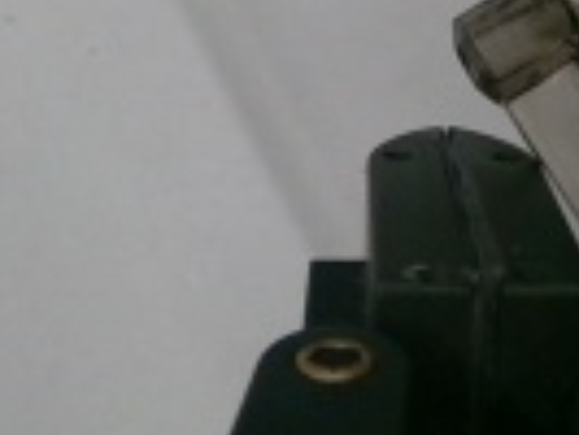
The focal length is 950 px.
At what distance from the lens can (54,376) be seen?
184 millimetres

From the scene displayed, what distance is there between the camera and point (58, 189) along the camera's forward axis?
19.6cm

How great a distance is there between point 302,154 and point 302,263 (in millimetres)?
22

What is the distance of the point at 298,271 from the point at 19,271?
56 mm

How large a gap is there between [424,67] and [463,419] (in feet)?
0.390

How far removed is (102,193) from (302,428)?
0.442ft

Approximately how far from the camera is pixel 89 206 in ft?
0.632

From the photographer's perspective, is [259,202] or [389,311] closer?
[389,311]

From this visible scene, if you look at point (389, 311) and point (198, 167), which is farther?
point (198, 167)

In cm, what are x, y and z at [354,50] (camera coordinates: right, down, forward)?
(1.3, -3.4, 19.0)

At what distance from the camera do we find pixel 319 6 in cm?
19.4

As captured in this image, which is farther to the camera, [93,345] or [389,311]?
[93,345]

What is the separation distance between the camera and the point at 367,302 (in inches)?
3.11

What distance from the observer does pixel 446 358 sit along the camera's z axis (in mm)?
77

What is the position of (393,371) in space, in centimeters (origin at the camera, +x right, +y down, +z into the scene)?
(0.8, 1.1, 7.0)

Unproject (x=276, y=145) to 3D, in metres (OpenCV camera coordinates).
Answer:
(-0.002, -0.014, 0.187)

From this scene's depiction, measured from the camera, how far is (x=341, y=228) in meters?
0.179

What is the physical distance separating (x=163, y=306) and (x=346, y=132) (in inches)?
1.90

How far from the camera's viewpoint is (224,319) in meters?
0.180

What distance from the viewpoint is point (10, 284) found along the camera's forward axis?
7.54 inches
